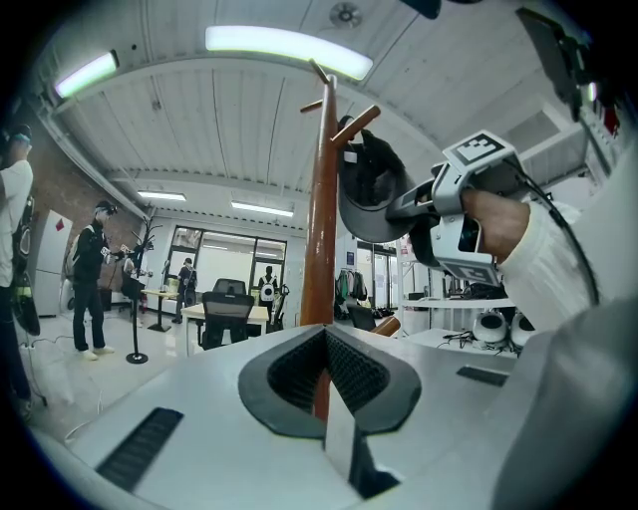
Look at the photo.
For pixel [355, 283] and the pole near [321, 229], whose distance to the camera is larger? pixel [355, 283]
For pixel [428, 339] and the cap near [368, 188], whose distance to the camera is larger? pixel [428, 339]
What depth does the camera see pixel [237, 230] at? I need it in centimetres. 387.9
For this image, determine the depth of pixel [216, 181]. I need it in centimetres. 209.6
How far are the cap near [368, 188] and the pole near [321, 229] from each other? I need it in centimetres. 15.5
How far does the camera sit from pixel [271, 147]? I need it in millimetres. 1683
